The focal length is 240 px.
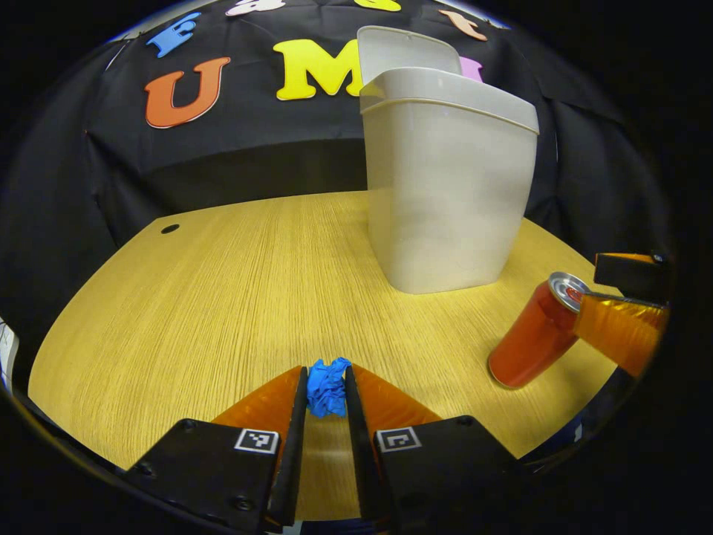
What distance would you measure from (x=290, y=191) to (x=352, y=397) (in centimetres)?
64.5

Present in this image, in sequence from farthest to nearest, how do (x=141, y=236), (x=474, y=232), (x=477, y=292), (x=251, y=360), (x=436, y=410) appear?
(x=141, y=236) > (x=477, y=292) > (x=474, y=232) > (x=251, y=360) > (x=436, y=410)

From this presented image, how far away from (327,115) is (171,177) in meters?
0.48

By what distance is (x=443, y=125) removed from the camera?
0.508 feet

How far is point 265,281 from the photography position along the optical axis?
0.964 ft

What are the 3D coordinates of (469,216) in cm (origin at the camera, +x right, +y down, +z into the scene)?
(11.5, -5.8, 21.6)

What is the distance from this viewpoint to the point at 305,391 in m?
0.11

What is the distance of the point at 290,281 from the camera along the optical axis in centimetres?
29.5

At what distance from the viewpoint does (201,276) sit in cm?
29.7

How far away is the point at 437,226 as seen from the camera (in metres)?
0.22

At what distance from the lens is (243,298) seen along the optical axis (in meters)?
0.26

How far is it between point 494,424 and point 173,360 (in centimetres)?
31.1

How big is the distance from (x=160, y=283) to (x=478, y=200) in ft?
1.45

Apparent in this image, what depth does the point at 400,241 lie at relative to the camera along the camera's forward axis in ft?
0.78

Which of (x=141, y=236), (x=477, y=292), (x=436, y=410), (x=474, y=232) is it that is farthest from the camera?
(x=141, y=236)

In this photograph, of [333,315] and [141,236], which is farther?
[141,236]

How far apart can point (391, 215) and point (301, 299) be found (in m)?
0.15

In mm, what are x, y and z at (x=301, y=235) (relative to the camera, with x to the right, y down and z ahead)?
(-97, -65, 412)

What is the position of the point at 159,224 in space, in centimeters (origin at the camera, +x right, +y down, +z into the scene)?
(-55.2, -14.7, 49.2)

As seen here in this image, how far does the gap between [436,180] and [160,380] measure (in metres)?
0.34

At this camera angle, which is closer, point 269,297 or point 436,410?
point 436,410

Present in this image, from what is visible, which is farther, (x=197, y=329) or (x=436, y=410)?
(x=197, y=329)

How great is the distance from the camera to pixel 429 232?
0.738ft
